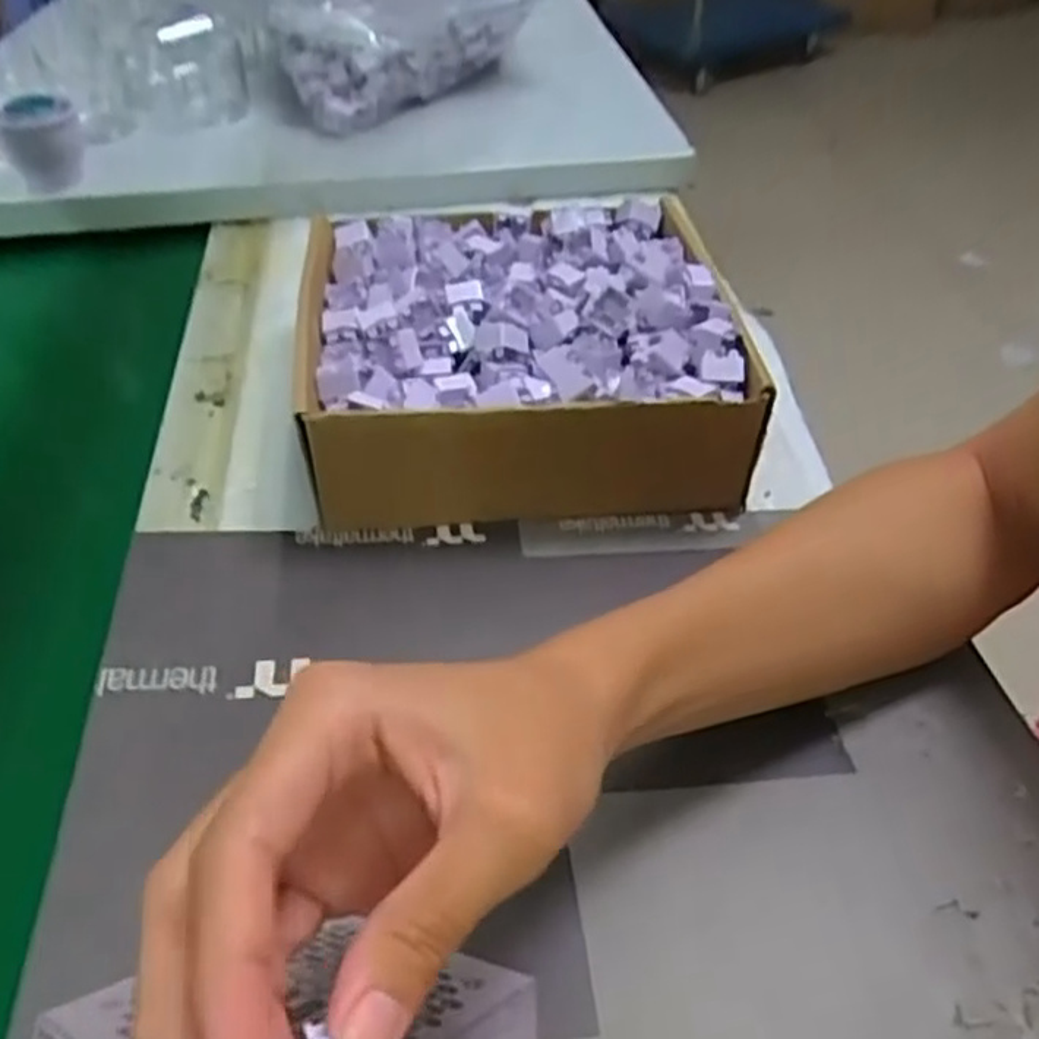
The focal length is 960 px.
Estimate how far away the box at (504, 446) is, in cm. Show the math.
Edge pixels: (293, 407), (772, 380)
Physical span: about 24.7 cm
Span in pixels = sqrt((772 - 293)^2 + (407 - 380)^2) = 480 px
Distance from the camera = focal length * physical span / span in pixels = 960 * 24.7 / 480 = 49.4 cm
